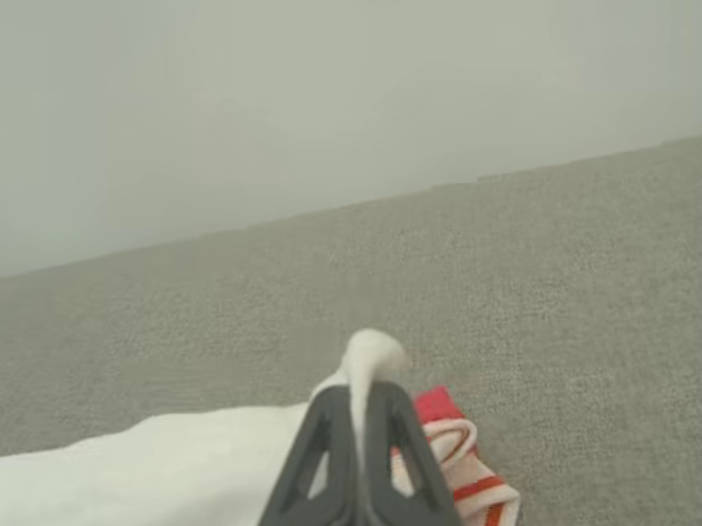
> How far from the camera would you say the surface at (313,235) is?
Estimated at 0.396 meters.
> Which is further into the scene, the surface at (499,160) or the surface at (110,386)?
The surface at (499,160) is more distant.
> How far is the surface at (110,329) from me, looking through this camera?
I'd say 0.358 meters.
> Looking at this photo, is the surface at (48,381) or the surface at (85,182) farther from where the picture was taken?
The more distant is the surface at (85,182).
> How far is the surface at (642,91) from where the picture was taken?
Estimated at 0.514 meters.
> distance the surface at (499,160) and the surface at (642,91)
approx 0.109 meters
